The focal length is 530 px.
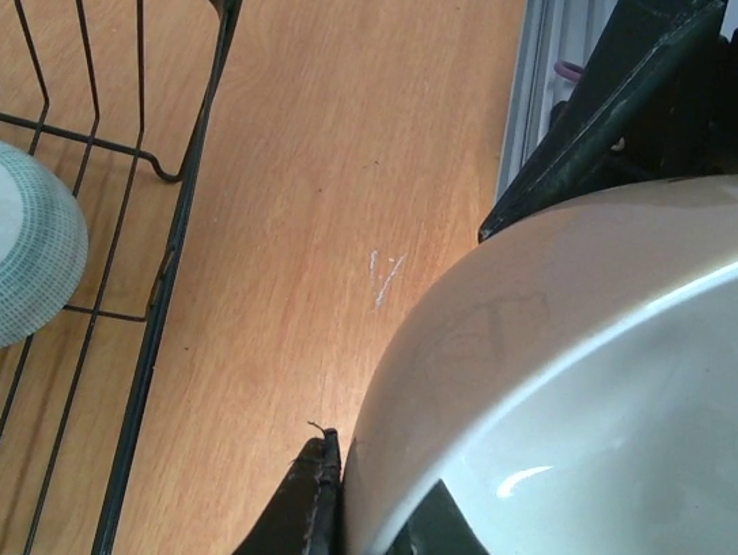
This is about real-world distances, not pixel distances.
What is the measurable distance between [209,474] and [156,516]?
0.03m

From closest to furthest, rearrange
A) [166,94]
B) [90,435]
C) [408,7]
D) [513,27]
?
[90,435], [166,94], [408,7], [513,27]

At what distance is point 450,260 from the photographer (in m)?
0.40

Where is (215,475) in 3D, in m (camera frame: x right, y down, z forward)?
(-0.086, 0.110, 0.294)

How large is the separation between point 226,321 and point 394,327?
0.11 m

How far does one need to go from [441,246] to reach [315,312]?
0.11 meters

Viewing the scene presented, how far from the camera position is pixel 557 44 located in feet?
1.69

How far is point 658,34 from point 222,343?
0.27 m

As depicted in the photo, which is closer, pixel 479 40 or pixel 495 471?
pixel 495 471

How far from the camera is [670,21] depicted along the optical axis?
0.11 meters

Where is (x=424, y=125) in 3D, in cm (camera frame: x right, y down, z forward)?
(4.4, -12.1, 42.5)

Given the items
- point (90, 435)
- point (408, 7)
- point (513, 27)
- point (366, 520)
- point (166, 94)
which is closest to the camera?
point (366, 520)

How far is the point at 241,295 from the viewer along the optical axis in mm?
329

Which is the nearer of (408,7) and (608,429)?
(608,429)

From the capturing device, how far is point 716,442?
0.395 ft

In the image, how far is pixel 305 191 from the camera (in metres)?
0.37

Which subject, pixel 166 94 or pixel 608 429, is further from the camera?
pixel 166 94

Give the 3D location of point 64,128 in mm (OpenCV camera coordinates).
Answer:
(-185, -90, 317)

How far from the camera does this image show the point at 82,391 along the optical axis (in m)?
0.28

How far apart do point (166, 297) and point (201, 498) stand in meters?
0.17

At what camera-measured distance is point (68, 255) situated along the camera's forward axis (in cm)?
25.6

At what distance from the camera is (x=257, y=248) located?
342 millimetres
